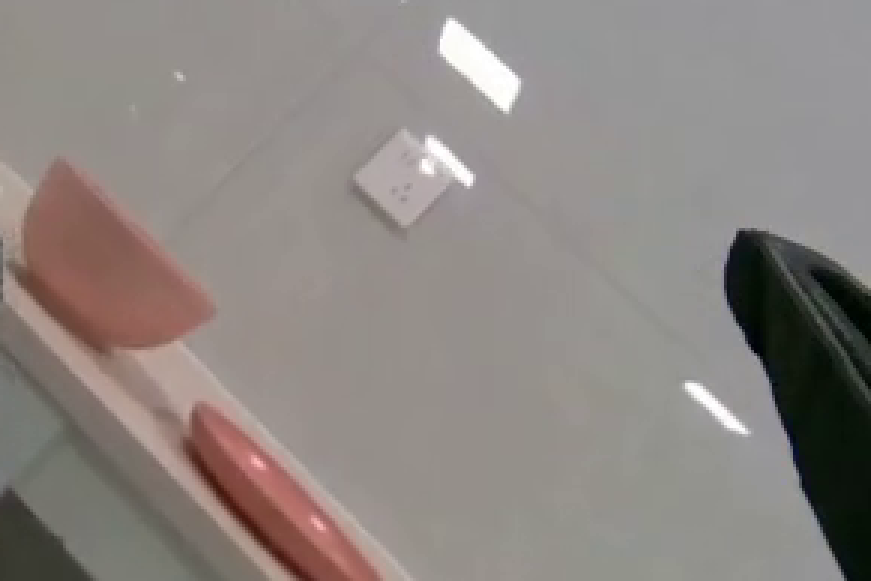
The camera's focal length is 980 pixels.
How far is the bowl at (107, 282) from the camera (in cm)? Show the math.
Actual size ≈ 11.9 cm
Edges: (30, 205), (167, 343)
Size in the image = √((167 - 30)² + (343 - 205)²) = 194 px
Distance = focal length × actual size / size in the image = 980 × 11.9 / 194 = 60.1 cm
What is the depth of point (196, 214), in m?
1.117
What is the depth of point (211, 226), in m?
1.112
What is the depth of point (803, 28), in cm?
106.8
